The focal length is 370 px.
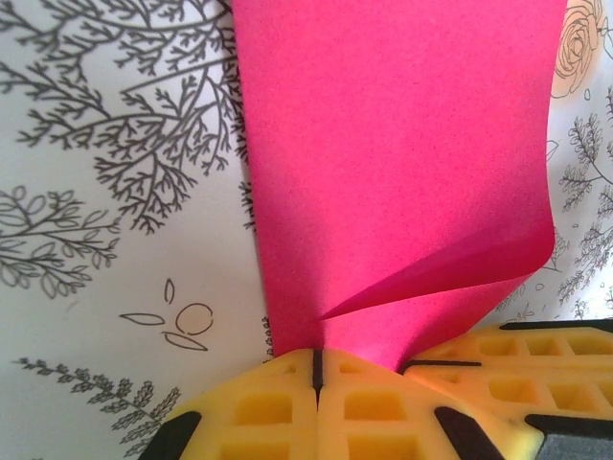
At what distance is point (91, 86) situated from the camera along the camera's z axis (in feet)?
0.18

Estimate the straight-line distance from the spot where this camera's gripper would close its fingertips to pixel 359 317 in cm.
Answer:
1.6

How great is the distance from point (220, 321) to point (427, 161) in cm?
6.1

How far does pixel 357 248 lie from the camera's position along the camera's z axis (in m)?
0.09

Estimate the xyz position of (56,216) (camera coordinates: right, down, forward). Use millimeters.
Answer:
(-39, -2, 56)

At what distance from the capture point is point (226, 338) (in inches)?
3.12

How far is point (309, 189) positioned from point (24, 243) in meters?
0.05

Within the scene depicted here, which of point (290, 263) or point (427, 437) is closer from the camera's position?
point (427, 437)

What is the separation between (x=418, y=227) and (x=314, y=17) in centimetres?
5.6

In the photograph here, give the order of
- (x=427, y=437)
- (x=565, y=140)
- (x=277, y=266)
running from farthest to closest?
1. (x=565, y=140)
2. (x=277, y=266)
3. (x=427, y=437)

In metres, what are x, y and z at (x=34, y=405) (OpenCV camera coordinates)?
(-0.048, 0.030, 0.064)

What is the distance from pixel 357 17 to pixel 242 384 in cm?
7.3

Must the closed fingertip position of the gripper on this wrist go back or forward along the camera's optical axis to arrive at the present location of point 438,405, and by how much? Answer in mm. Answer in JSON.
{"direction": "back", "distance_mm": 30}

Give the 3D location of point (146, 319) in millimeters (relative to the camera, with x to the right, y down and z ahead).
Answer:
(-30, 17, 69)

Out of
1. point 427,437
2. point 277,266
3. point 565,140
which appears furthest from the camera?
point 565,140

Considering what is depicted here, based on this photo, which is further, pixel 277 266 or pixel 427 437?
pixel 277 266

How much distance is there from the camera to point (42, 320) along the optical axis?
0.198 feet

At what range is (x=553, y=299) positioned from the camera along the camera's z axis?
0.509 ft

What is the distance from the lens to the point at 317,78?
0.07 meters

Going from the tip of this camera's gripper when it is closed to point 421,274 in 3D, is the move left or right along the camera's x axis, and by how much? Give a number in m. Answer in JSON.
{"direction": "right", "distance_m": 0.029}

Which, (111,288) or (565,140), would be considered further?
(565,140)

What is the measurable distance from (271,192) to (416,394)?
0.05 metres

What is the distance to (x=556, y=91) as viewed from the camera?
110 millimetres

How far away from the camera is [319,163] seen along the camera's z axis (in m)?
0.08

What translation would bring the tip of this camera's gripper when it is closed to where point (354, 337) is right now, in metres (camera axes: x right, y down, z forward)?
(0.010, -0.006, 0.004)

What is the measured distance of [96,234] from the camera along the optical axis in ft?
0.20

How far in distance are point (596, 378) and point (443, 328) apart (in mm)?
38
